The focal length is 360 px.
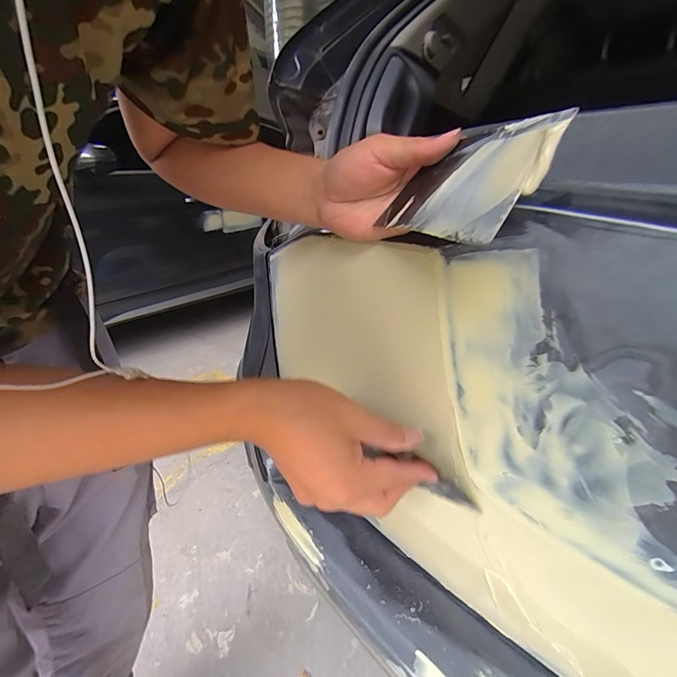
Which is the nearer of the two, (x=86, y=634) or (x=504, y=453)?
(x=504, y=453)

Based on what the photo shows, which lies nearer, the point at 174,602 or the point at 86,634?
the point at 86,634

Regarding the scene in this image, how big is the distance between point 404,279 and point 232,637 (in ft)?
3.154

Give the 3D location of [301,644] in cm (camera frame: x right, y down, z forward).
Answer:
(-8.4, 69.6, 81.9)

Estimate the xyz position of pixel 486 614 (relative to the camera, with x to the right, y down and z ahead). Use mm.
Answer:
(135, 252, 330)

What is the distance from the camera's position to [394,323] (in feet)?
0.984

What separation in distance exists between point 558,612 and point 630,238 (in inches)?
10.19

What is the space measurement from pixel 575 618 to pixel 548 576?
0.094ft

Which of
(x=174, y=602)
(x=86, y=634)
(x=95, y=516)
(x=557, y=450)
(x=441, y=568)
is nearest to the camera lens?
(x=557, y=450)

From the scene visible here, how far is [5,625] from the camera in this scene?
32.8 centimetres

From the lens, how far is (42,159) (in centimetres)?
21.8

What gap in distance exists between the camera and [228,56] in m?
0.289

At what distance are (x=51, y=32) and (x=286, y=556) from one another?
1129 mm

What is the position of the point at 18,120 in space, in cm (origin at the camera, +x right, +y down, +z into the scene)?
(-17.5, -11.9, 19.4)

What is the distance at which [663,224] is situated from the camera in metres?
0.208

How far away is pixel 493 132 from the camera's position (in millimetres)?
218

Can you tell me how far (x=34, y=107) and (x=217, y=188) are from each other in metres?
0.180

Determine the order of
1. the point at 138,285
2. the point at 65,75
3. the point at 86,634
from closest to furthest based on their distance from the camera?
the point at 65,75 < the point at 86,634 < the point at 138,285

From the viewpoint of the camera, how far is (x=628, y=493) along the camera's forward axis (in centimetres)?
23.1

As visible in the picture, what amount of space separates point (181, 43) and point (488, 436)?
36.8 cm

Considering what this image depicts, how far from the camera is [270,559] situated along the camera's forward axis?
100.0cm

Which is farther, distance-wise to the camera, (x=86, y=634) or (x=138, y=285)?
(x=138, y=285)

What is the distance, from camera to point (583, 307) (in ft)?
0.768
